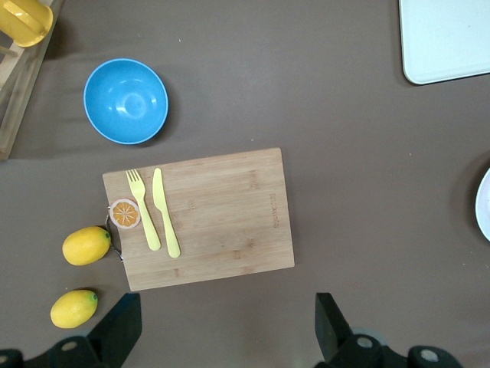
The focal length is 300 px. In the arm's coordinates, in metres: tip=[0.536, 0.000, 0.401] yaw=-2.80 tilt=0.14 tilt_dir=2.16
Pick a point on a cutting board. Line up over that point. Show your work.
Cutting board: at (227, 201)
Spot straight below the gripper: (234, 174)
Gap right in the image ≈ -0.016 m
Gap up in the image ≈ -0.050 m
Image right, in the arm's axes = (cos(yaw), sin(yaw)) = (cos(-2.80), sin(-2.80)) = (-0.942, -0.335)
Image up, in the arm's axes = (-sin(yaw), cos(yaw)) = (0.335, -0.942)
Move = gap right × image right + gap up × image up = -0.016 × (-0.942, -0.335) + (-0.050) × (0.335, -0.942) = (-0.002, 0.052) m
New position = tip + move = (0.536, 0.000) + (-0.002, 0.052) = (0.534, 0.052) m
Length of the move = √((-0.002)² + 0.052²) = 0.052 m
Lined up before the move (within 0.02 m)? 0.052 ≥ 0.02, so no
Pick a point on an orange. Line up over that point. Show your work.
Orange: at (125, 215)
Spot straight below the gripper: (234, 174)
Gap right in the image ≈ -0.205 m
Gap up in the image ≈ -0.068 m
Image right, in the arm's axes = (cos(yaw), sin(yaw)) = (cos(-2.80), sin(-2.80)) = (-0.942, -0.335)
Image up, in the arm's axes = (-sin(yaw), cos(yaw)) = (0.335, -0.942)
Move = gap right × image right + gap up × image up = -0.205 × (-0.942, -0.335) + (-0.068) × (0.335, -0.942) = (0.170, 0.133) m
New position = tip + move = (0.536, 0.000) + (0.170, 0.133) = (0.706, 0.133) m
Length of the move = √(0.170² + 0.133²) = 0.216 m
Lined up before the move (within 0.02 m)? 0.216 ≥ 0.02, so no
